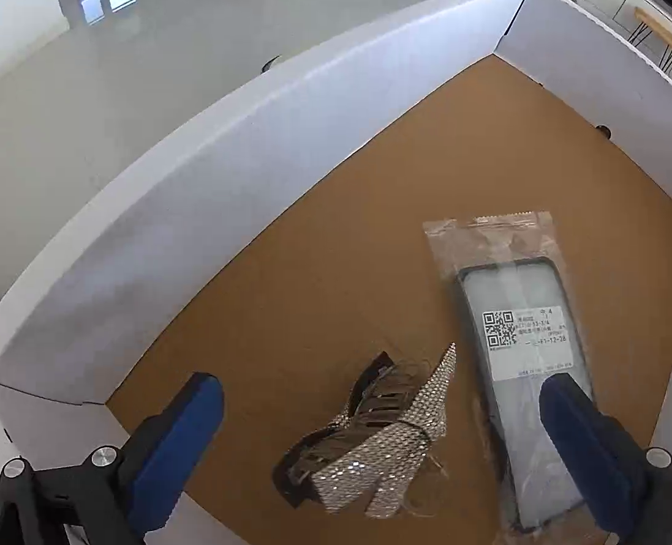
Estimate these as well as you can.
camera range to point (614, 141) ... 28.9 cm
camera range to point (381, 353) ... 19.5 cm
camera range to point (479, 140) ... 26.3 cm
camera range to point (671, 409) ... 18.1 cm
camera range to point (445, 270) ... 21.4 cm
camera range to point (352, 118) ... 20.2 cm
